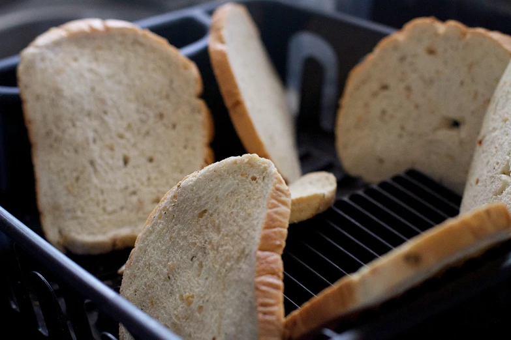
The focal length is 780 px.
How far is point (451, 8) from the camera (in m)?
0.479
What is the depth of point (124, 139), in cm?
42.5
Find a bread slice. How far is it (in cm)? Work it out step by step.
Location: (108, 128)
Edge pixels: (100, 251), (115, 21)
Apparent size = √((115 − 100)² + (251 − 21)²) = 230 px
True size ≈ 12.5 cm
Depth = focal length × true size ÷ apparent size = 780 × 12.5 ÷ 230 = 42.4 cm
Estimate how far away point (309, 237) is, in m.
0.387
